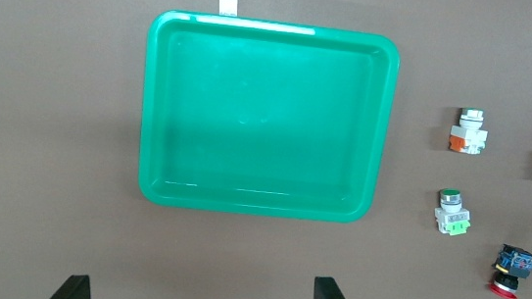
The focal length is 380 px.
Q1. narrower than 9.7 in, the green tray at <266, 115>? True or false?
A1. false

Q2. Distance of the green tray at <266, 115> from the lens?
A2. approximately 0.539 m

